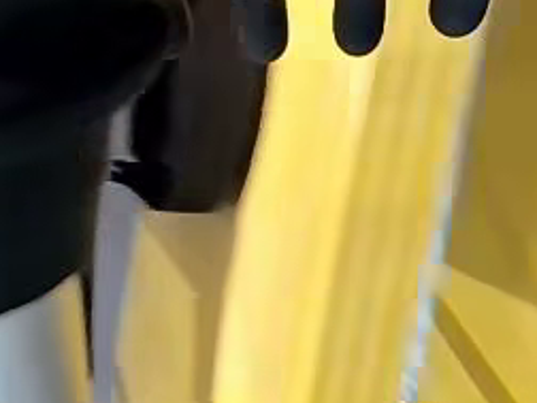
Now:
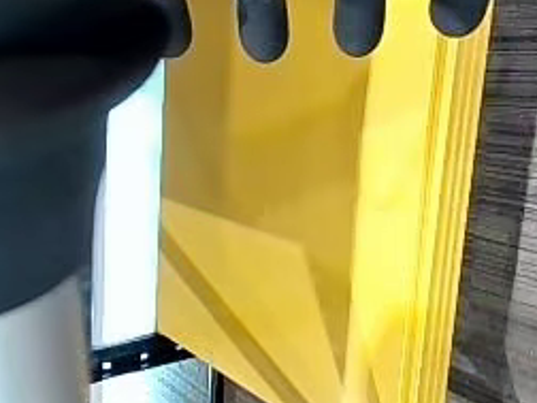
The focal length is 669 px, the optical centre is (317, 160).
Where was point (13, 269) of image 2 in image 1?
on the gripper
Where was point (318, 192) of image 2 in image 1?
out of view
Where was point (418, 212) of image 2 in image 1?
out of view
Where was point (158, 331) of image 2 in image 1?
out of view
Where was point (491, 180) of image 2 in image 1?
out of view
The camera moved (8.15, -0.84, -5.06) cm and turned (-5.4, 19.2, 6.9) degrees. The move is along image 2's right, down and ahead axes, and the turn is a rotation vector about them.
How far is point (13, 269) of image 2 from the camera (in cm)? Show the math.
Same point in image 1: it moves with the camera, so can't triangulate
Depth by eye ≈ 6.8 cm
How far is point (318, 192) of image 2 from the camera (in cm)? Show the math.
Same point in image 1: out of view, so can't triangulate
Depth by eye ≈ 58.8 cm
